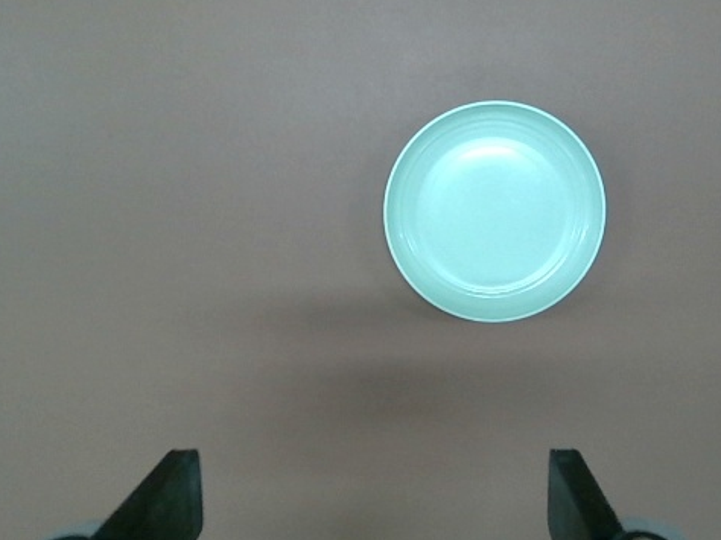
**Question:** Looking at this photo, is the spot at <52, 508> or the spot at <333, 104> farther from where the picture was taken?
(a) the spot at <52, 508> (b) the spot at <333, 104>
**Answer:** a

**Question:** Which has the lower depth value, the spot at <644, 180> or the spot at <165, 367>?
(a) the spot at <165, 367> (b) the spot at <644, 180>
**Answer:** b

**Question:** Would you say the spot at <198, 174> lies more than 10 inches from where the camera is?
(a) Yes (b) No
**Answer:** a

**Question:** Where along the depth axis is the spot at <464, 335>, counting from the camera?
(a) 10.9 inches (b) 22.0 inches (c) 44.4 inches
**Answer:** b

